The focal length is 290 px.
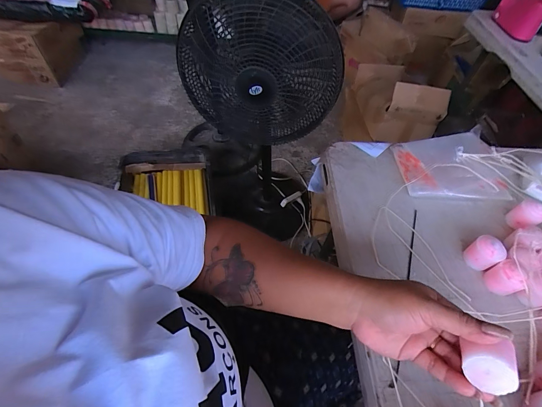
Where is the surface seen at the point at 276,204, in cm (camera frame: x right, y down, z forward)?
(2.4, 0.0, 131.4)

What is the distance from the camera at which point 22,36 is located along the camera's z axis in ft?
5.110

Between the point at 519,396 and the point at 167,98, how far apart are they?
194.7 cm

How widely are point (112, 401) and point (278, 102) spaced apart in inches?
27.72

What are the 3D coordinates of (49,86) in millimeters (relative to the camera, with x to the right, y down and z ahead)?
(-1341, -711, 1760)

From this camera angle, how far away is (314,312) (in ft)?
0.994

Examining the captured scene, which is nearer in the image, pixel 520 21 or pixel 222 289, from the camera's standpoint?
pixel 222 289

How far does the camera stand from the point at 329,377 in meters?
0.482

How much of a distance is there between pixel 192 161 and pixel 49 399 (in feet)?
4.041

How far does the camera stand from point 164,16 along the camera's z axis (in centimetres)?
184.2

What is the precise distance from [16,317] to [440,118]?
1467 mm

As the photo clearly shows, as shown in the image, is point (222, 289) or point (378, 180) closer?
point (222, 289)

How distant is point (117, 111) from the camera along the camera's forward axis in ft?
5.597

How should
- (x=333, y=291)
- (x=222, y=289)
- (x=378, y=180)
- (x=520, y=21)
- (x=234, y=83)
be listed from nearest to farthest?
(x=333, y=291), (x=222, y=289), (x=378, y=180), (x=234, y=83), (x=520, y=21)

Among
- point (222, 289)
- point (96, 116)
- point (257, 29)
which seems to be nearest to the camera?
point (222, 289)

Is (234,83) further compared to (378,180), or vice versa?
(234,83)

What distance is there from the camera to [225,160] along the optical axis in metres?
1.469

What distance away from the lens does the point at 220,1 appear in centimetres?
63.0

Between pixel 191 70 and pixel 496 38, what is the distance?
0.949m

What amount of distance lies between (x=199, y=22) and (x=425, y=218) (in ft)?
2.081

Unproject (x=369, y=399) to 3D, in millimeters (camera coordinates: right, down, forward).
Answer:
(110, 218, 331)

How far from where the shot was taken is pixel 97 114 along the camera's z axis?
64.01 inches

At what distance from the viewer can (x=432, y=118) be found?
1249 mm
